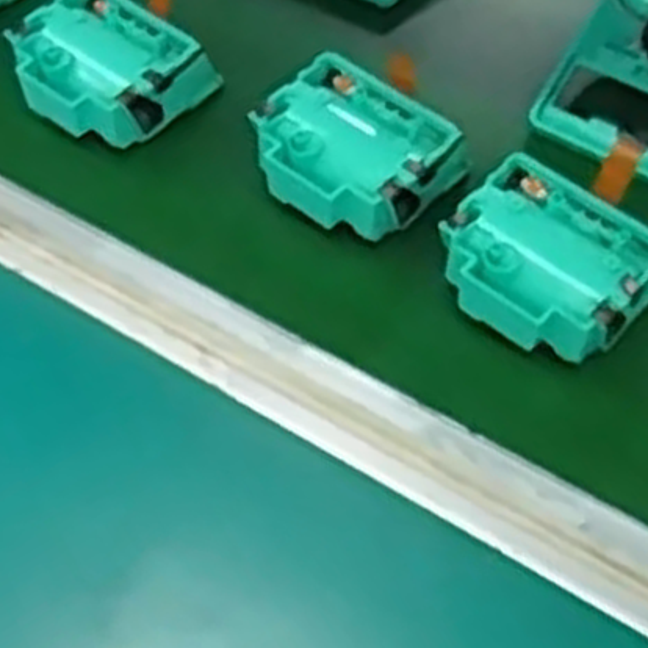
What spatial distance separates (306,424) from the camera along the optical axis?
0.482 m

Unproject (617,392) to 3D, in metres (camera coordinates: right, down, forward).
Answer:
(0.112, 0.025, 0.504)

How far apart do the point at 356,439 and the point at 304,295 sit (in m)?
0.080

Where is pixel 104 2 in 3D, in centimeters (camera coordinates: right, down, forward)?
(-10.3, -15.1, 57.3)

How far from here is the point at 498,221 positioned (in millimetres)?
503

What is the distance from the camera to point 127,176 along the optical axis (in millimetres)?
561

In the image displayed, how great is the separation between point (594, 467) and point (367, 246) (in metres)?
0.125

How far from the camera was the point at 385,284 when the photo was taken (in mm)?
527

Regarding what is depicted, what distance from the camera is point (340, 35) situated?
2.009 feet

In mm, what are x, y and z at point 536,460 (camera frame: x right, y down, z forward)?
(79, 51, 491)

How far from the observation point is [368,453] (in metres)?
0.477

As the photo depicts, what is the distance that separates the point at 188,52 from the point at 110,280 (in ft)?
0.380

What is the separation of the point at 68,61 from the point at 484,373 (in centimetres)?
22.7

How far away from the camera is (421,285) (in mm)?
522

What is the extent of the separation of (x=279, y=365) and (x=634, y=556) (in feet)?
0.476

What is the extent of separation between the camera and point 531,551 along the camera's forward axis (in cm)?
45.9

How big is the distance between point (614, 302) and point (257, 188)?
0.157 meters

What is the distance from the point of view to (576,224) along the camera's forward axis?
50.6 centimetres
